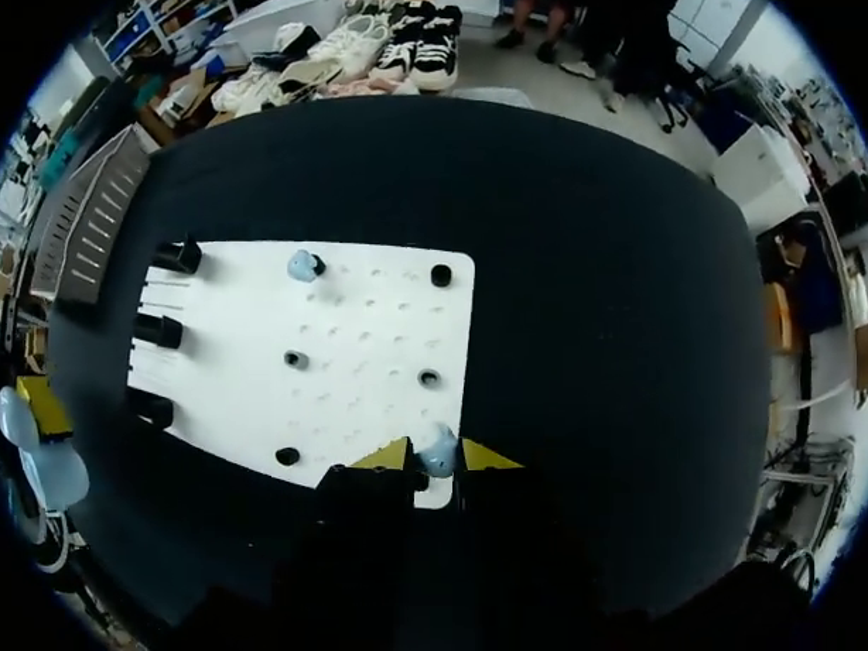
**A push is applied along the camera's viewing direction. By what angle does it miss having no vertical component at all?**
78 deg

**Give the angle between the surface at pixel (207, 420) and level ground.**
2 deg

